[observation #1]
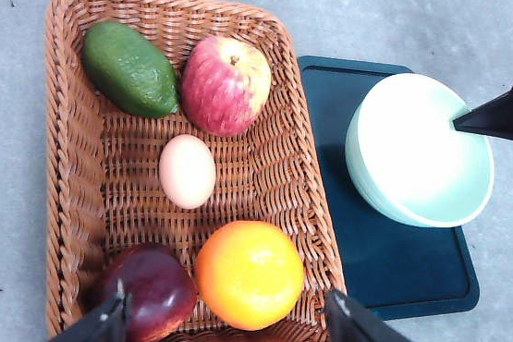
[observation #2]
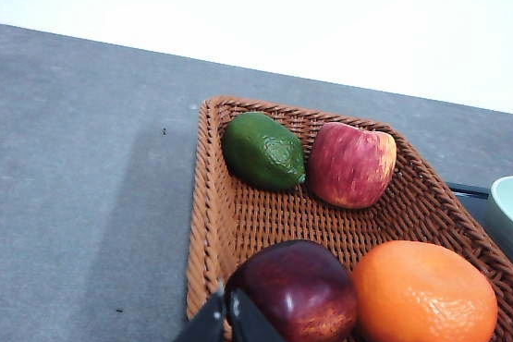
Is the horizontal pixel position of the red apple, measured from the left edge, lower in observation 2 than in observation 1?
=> no
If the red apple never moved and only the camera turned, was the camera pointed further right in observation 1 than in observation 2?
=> yes
